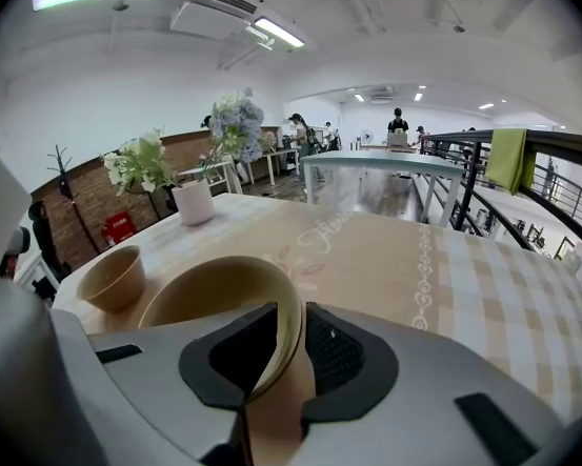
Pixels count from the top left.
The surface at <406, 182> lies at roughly 2.33 metres from the camera.
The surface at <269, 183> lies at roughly 3.50 metres from the camera.
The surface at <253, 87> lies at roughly 2.71 metres from the camera.
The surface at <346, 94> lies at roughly 3.78 metres from the camera.
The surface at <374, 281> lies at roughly 0.16 metres from the camera.
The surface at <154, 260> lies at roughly 0.23 metres from the camera.
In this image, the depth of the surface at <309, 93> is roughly 2.95 metres.
